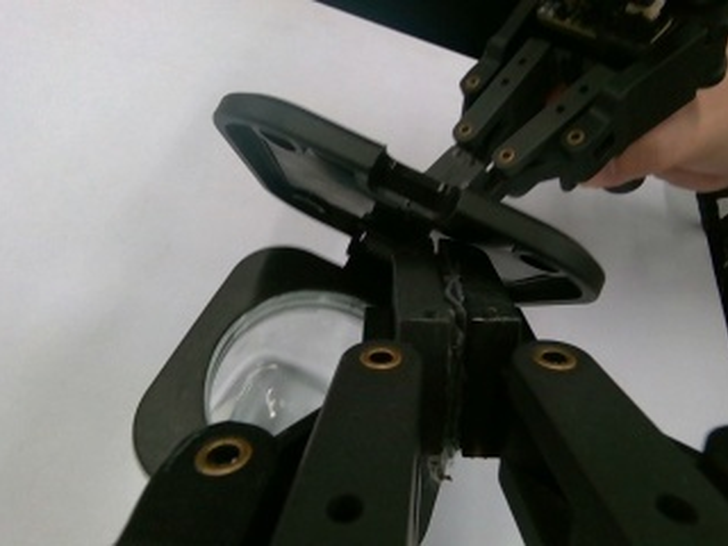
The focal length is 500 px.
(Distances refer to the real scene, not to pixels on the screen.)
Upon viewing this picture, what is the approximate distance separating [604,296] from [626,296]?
0.053 ft

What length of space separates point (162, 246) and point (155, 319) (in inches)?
1.48

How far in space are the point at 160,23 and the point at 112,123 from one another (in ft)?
0.312

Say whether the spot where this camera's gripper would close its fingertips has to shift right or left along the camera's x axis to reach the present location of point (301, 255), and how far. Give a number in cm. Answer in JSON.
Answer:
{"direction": "left", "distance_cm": 3.3}

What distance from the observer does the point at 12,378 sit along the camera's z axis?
189mm

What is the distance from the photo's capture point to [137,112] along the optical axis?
0.896 ft

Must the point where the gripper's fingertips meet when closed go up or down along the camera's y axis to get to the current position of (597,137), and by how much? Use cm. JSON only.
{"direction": "up", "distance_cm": 4.5}

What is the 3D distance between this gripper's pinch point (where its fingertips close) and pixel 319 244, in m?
0.147

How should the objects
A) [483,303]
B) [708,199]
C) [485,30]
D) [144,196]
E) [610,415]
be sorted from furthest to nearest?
[485,30]
[708,199]
[144,196]
[483,303]
[610,415]

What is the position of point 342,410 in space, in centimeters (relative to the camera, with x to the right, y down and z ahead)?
(-0.3, 1.8, 6.4)

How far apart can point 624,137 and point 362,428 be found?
0.146m

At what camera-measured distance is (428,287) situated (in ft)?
0.306

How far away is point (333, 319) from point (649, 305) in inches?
9.04

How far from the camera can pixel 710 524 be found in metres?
0.045

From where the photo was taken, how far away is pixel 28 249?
0.716 ft

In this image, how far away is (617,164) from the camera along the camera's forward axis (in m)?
0.174

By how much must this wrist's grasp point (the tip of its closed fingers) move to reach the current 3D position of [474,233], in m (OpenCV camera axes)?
(0.009, -0.011, -0.004)

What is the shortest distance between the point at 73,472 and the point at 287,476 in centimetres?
15.2

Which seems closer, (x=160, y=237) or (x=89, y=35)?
(x=160, y=237)

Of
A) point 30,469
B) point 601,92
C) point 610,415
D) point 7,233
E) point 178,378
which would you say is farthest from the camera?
point 7,233

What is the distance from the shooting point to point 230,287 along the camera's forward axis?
0.449ft

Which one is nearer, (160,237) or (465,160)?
(465,160)

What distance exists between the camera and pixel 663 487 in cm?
4.9

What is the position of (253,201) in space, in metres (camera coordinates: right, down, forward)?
(-0.057, -0.037, 0.258)

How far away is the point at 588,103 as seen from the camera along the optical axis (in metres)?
0.155

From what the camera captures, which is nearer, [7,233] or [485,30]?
[7,233]

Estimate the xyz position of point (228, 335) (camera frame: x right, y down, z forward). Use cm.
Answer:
(-3.5, 1.6, 13.1)
